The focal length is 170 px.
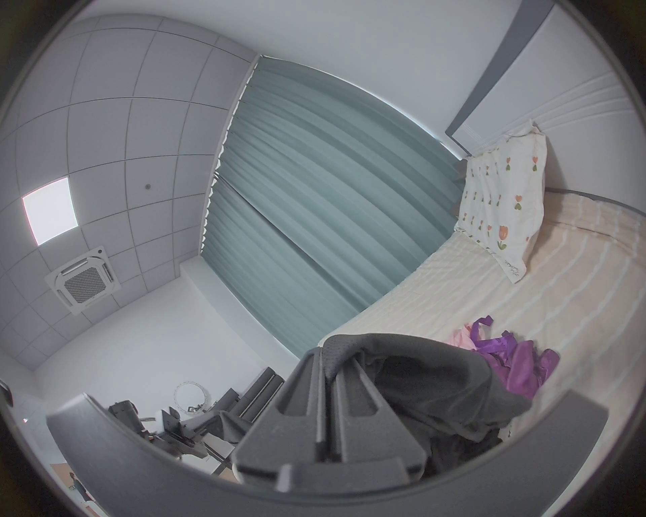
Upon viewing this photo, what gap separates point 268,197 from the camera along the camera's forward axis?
1822 mm

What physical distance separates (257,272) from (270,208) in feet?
3.186

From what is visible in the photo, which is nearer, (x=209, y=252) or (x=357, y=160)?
(x=357, y=160)

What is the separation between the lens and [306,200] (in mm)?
1643

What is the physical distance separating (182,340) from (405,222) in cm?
348.3

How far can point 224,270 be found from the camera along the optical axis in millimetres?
2772

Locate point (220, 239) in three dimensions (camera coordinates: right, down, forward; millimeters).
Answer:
(-1621, -303, 2509)

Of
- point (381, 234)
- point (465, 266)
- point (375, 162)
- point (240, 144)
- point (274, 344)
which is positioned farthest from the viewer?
point (274, 344)

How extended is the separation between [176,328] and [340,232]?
9.914 ft

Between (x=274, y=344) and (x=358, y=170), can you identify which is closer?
(x=358, y=170)

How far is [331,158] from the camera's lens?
4.554 ft

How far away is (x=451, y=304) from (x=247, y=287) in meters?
2.682

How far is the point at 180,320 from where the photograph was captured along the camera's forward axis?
7.748 feet

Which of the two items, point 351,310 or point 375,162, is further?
point 351,310

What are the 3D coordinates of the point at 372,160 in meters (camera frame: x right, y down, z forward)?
(0.400, -0.790, 1.268)

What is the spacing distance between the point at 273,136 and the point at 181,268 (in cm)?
280.0

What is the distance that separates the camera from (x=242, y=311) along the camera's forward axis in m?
2.805

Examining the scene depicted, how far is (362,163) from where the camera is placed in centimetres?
130.6

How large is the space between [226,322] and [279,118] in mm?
2910

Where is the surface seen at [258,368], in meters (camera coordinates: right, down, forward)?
(-1.088, 1.848, 2.548)

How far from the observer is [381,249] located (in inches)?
59.78

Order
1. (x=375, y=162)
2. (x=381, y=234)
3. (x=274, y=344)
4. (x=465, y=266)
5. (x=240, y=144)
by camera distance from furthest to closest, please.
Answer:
(x=274, y=344) → (x=240, y=144) → (x=381, y=234) → (x=375, y=162) → (x=465, y=266)

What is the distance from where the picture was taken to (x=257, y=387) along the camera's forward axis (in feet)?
7.021
